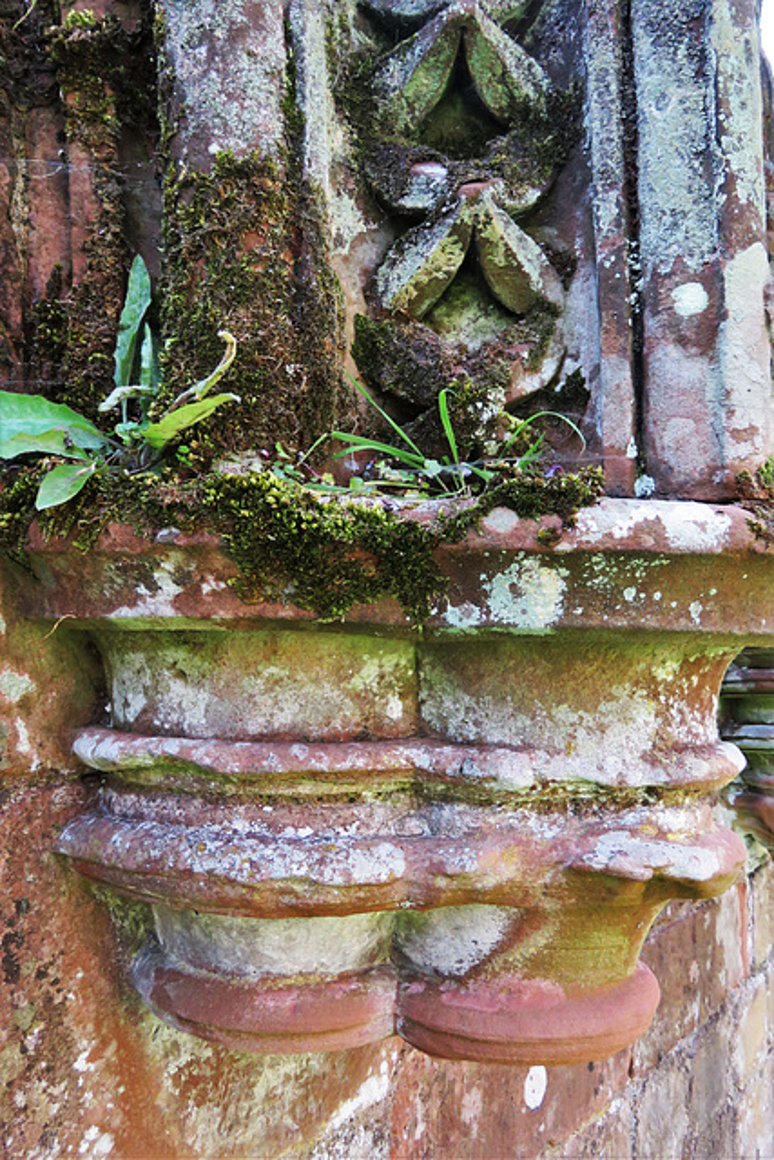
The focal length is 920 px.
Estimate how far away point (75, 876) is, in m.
0.41
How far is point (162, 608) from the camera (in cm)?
36.0
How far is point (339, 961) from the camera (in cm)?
41.5
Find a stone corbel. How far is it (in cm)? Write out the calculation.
Position in the image: (414, 783)
Edge pixels: (60, 843), (729, 745)
Apparent size = sqrt((729 - 60)^2 + (843 - 745)^2) = 676 px
Real size: about 28.6 cm
Depth = focal length * real size / apparent size = 920 * 28.6 / 676 = 38.9 cm
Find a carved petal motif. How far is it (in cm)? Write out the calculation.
Position in the image: (448, 252)
Edge pixels: (379, 269), (546, 258)
Apparent size = sqrt((546 - 379)^2 + (269 - 258)^2) = 167 px
Real size: about 7.6 cm
Depth = focal length * real size / apparent size = 920 * 7.6 / 167 = 41.9 cm
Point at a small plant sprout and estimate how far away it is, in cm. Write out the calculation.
Position in the image: (448, 466)
Edge pixels: (299, 481), (582, 441)
Apparent size = sqrt((582 - 299)^2 + (481 - 441)^2) = 286 px
Real size: about 12.1 cm
Depth = focal length * real size / apparent size = 920 * 12.1 / 286 = 38.9 cm
